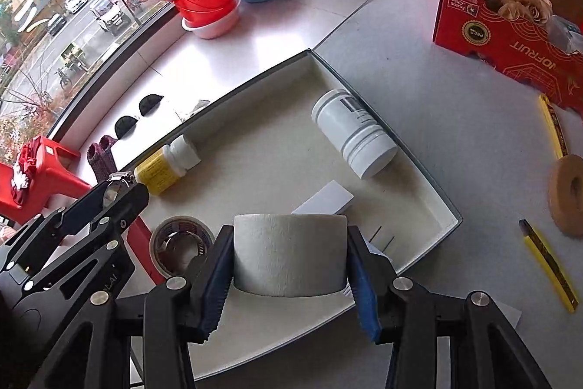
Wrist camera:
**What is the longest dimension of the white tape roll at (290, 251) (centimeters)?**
around 4.3 cm

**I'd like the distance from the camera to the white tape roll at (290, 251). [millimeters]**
around 89 mm

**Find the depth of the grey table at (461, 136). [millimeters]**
around 218 mm

